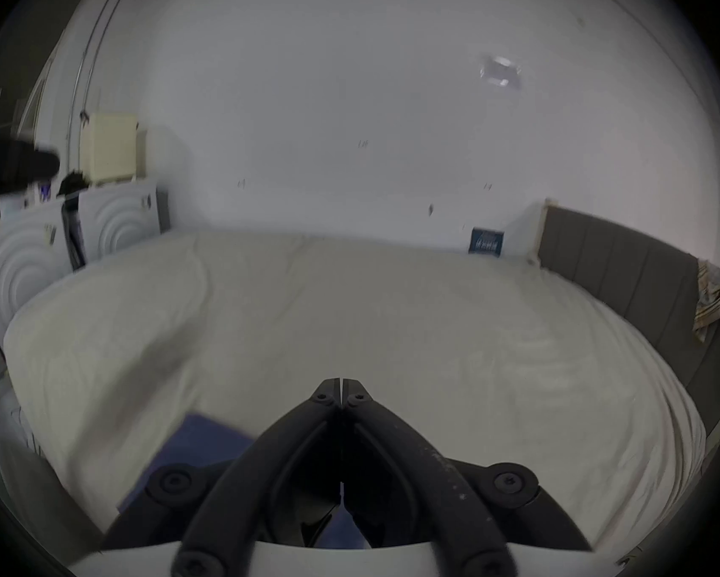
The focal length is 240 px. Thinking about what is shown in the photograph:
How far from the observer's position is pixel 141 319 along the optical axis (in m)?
0.372

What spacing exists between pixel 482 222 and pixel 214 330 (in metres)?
1.160

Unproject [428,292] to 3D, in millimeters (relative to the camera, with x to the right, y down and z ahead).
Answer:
(180, 12, 613)

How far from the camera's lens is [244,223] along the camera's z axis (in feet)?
3.878

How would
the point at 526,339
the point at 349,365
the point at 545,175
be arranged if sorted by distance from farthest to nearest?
the point at 545,175, the point at 526,339, the point at 349,365

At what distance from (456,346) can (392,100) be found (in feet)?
3.457

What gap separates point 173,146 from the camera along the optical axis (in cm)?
101.6

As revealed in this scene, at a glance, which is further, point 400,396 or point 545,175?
point 545,175

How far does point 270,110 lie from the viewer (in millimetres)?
921

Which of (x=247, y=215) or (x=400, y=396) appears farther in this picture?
(x=247, y=215)

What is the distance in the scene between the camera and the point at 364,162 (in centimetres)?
100.4

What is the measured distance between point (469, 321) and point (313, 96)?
114.6 centimetres

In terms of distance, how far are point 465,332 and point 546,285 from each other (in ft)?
1.709

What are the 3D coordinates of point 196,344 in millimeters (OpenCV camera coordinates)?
(-285, 101, 352)

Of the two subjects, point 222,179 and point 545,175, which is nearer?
point 545,175

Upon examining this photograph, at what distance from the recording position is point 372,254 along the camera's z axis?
893mm

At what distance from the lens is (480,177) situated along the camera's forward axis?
38.06 inches

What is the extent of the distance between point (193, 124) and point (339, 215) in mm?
1075

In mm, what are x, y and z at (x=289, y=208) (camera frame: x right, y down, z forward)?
(-353, -399, 1127)

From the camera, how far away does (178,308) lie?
1.422 feet

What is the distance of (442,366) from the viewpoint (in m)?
0.372

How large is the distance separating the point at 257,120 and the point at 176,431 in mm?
1302

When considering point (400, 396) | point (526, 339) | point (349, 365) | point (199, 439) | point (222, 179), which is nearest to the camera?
point (199, 439)
